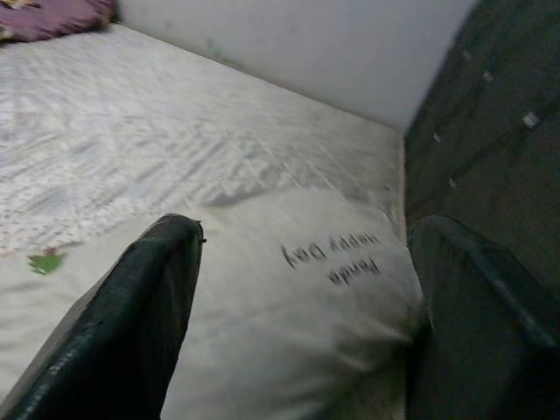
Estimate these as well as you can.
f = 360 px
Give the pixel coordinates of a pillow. [297, 288]
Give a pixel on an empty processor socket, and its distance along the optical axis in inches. I can't spot any empty processor socket.
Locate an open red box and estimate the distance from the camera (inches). I don't see the open red box anywhere in the frame.
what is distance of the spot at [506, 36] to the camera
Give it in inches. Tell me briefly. 27.0 inches.
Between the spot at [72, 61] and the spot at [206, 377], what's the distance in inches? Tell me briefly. About 43.5 inches, straight-line.
